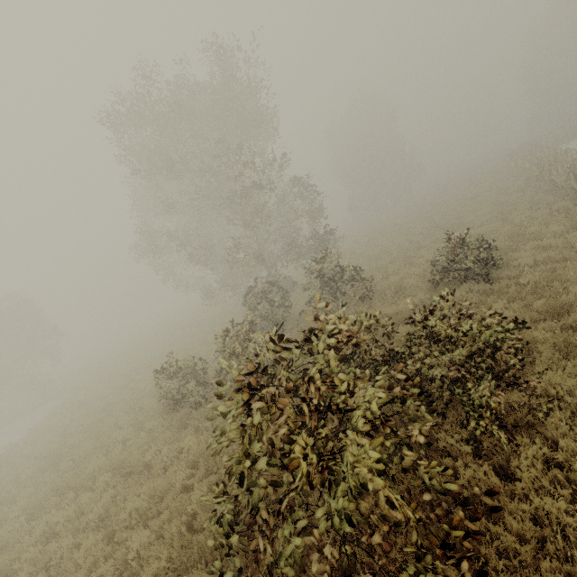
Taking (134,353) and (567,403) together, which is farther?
(134,353)

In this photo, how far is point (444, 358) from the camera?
4.80 metres

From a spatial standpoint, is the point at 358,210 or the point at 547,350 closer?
the point at 547,350

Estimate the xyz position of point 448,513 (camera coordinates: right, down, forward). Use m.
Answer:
(1.79, 2.52, 3.23)

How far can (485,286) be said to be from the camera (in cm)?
897

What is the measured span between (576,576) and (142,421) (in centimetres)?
1352

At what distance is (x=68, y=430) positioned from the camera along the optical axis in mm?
15016

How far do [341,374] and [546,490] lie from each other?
2.94 metres

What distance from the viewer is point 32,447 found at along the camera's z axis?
50.4ft

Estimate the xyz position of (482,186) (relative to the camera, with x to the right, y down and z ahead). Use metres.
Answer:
(17.91, -9.43, 26.59)

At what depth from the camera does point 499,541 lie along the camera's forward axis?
3521 millimetres

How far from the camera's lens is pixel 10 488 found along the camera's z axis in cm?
1198

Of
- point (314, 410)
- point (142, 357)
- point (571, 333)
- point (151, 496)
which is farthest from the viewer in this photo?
point (142, 357)

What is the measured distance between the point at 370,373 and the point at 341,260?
20.5m

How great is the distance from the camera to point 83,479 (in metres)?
9.80

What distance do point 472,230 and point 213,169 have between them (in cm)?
1443

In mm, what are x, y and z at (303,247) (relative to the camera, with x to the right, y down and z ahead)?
(1100, -3033, 21328)

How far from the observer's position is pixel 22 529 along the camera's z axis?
27.2 feet

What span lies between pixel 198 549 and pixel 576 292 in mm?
9960

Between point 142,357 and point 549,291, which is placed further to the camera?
point 142,357

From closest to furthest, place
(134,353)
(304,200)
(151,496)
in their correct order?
(151,496) → (304,200) → (134,353)

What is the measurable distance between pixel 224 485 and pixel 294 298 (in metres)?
15.4

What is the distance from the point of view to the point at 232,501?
3750mm
